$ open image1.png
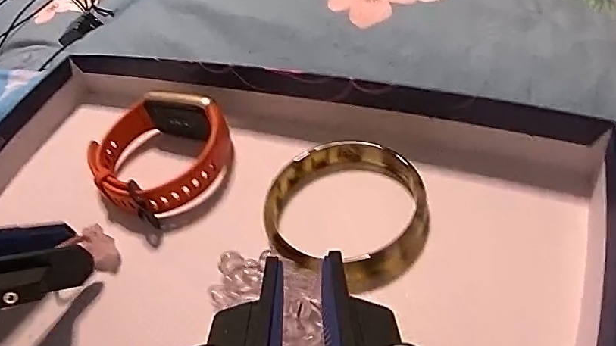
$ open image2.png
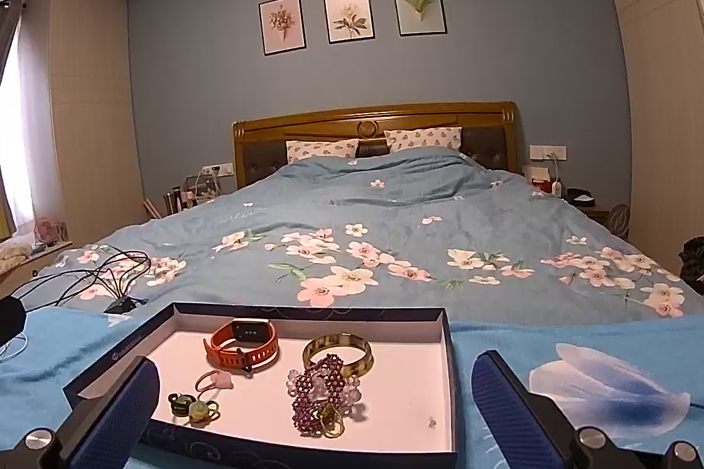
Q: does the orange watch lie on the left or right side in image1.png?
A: left
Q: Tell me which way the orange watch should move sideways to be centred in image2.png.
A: right
